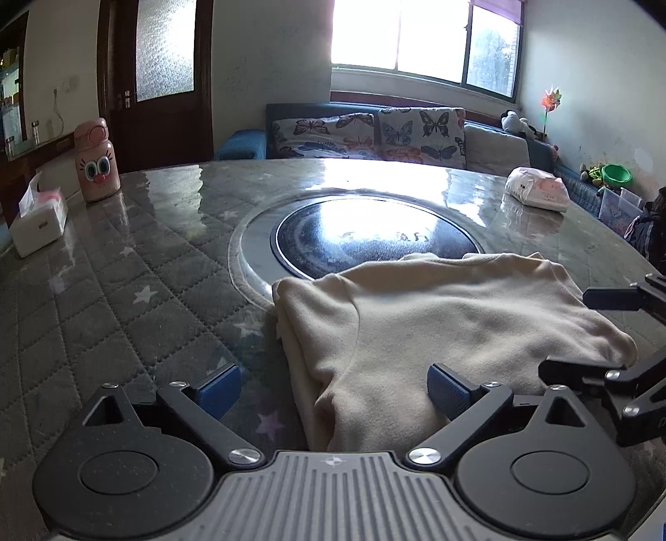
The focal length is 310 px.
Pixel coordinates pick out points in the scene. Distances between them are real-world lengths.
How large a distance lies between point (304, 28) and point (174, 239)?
1.963 m

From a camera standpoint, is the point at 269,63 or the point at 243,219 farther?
the point at 269,63

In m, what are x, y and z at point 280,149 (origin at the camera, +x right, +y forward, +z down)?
(-0.307, 1.599, -0.813)

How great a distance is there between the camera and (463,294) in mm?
224

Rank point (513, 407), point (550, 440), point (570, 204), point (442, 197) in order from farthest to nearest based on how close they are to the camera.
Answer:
1. point (570, 204)
2. point (442, 197)
3. point (513, 407)
4. point (550, 440)

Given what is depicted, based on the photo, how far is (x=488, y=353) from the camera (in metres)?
0.169

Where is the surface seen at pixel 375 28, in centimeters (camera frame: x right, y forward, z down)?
(35.7, 194.3, -231.4)

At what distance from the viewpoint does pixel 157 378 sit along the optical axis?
0.168 m

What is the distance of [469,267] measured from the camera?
0.251 meters

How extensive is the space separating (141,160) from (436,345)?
2504 millimetres

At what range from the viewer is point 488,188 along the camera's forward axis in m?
0.544

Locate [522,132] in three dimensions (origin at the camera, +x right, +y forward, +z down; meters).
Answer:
(1.500, 1.899, -1.282)

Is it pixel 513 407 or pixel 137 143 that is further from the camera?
pixel 137 143

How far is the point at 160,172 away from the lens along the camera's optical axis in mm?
522

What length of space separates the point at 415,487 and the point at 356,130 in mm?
1910

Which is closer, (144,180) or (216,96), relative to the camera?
(144,180)

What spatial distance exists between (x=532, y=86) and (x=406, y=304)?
3.372m

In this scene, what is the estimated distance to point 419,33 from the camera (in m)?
1.989

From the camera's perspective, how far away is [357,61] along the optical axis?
83.72 inches

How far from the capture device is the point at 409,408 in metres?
0.136

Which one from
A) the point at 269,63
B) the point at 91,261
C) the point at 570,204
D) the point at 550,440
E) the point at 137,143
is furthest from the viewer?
the point at 137,143

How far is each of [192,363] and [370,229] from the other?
0.246m

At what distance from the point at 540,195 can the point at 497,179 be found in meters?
0.168
